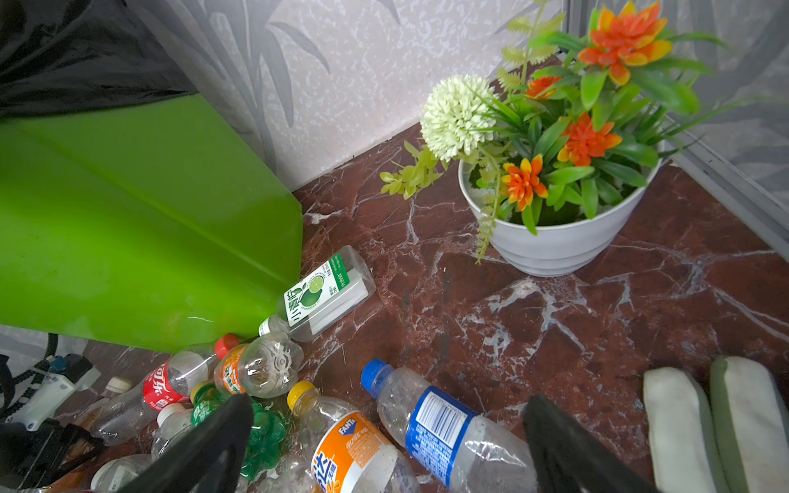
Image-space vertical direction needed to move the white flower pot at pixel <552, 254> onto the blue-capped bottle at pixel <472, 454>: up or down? down
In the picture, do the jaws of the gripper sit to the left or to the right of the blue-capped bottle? left
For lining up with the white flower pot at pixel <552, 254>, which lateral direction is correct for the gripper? right
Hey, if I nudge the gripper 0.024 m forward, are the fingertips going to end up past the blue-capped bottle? no
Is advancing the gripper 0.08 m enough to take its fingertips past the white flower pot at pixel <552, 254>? no
